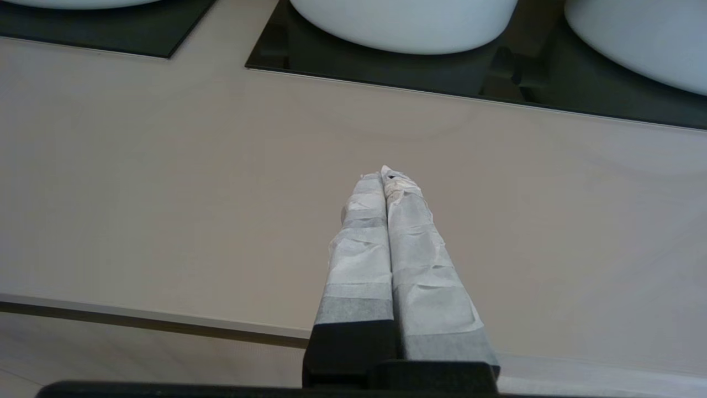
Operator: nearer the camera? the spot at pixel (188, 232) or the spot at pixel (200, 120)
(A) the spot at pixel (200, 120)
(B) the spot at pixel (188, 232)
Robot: B
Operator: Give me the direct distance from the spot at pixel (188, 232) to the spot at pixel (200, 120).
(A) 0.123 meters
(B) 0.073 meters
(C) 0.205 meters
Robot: A
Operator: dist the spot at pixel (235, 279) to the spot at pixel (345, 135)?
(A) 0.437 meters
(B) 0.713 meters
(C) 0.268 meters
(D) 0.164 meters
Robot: D
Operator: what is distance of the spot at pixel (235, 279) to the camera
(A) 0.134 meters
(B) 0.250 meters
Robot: B
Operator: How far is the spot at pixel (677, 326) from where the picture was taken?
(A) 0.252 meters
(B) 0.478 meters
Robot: A
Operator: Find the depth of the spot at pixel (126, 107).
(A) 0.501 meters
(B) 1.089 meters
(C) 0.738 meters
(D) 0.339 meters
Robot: D
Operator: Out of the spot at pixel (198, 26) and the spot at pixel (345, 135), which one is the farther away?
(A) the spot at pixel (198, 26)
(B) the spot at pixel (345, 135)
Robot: A
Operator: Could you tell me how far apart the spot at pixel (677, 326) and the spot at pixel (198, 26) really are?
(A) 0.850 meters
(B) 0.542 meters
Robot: B
